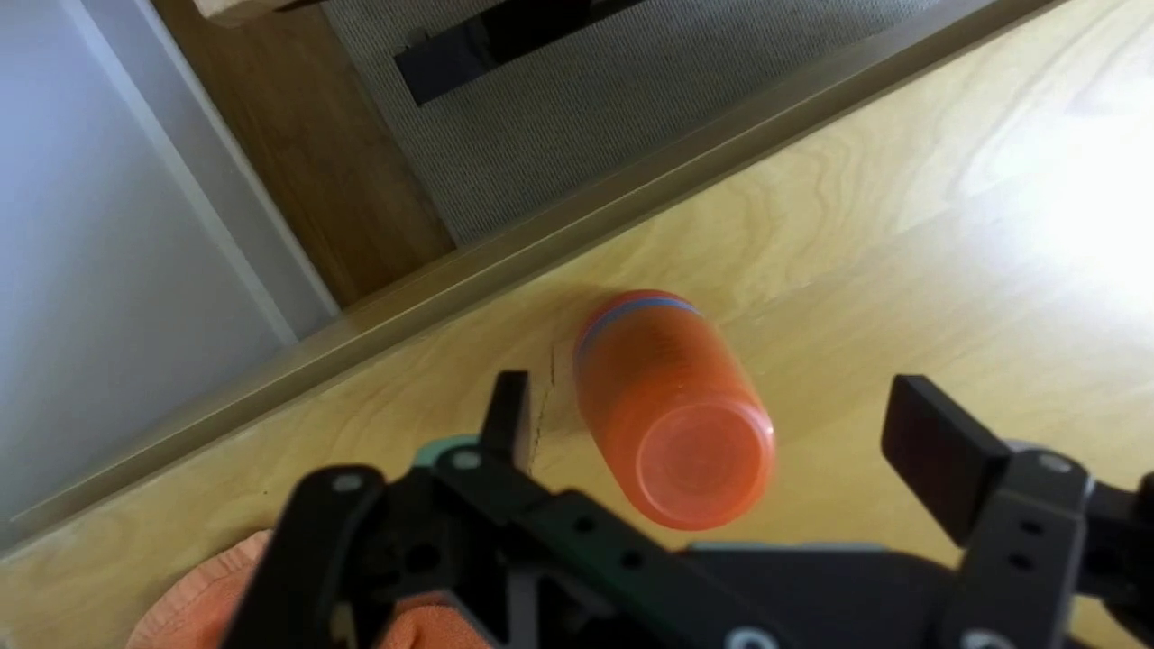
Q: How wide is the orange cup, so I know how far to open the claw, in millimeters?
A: 62mm
